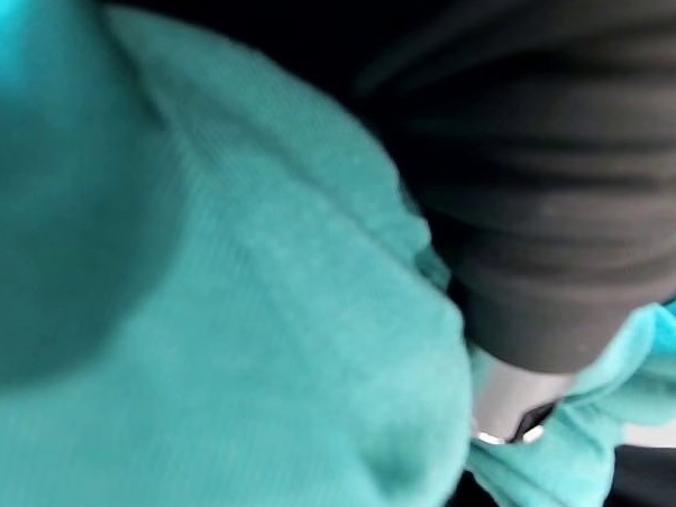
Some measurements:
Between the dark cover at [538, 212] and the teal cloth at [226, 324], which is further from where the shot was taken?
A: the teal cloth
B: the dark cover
B: the dark cover
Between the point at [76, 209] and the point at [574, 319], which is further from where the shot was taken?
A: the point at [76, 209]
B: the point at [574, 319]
B: the point at [574, 319]
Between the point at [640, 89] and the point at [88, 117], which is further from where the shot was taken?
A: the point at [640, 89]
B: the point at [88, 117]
A: the point at [640, 89]
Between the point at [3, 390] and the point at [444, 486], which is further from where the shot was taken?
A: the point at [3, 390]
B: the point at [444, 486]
B: the point at [444, 486]
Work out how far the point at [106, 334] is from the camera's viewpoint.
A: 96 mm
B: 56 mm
B: 56 mm
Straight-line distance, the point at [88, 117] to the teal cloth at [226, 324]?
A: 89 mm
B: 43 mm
B: 43 mm
